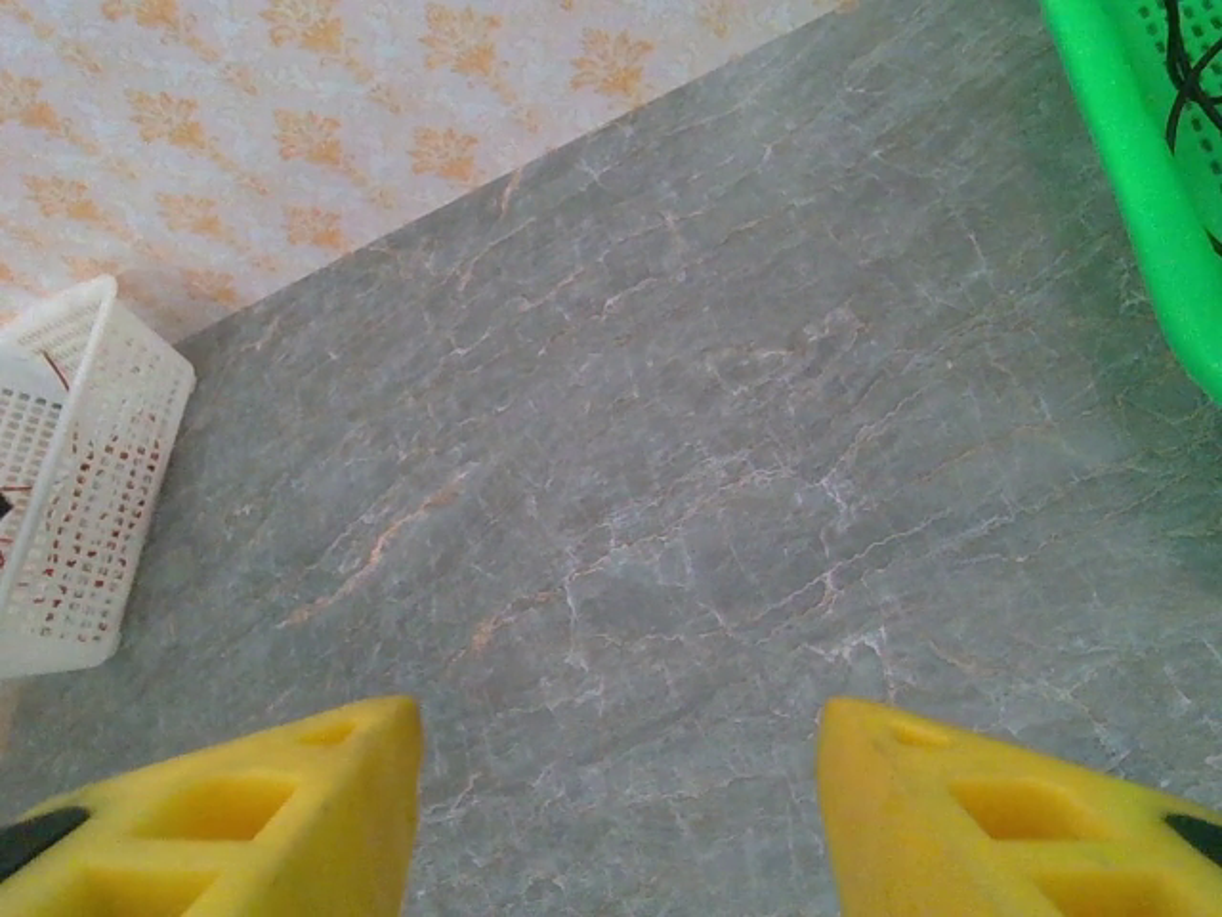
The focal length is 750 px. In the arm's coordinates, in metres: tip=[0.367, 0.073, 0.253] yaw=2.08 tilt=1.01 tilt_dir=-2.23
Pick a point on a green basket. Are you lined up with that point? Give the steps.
Green basket: at (1110, 39)
Spot straight below the gripper: (958, 780)
Gap right in the image ~ 0.105 m
Gap up in the image ~ 0.216 m
Image right, in the arm's axes = (cos(yaw), sin(yaw)) = (cos(2.08), sin(2.08)) = (-0.487, 0.873)
Image up, in the arm's axes = (-sin(yaw), cos(yaw)) = (-0.873, -0.487)
Move = gap right * image right + gap up * image up = 0.105 * (-0.487, 0.873) + 0.216 * (-0.873, -0.487) = (-0.240, -0.014) m
Target = tip + move = (0.367, 0.073) + (-0.240, -0.014) = (0.127, 0.059) m
Length of the move = sqrt((-0.240)**2 + (-0.014)**2) = 0.240 m
Lined up (within 0.02 m)? 0.240 >= 0.02, so no
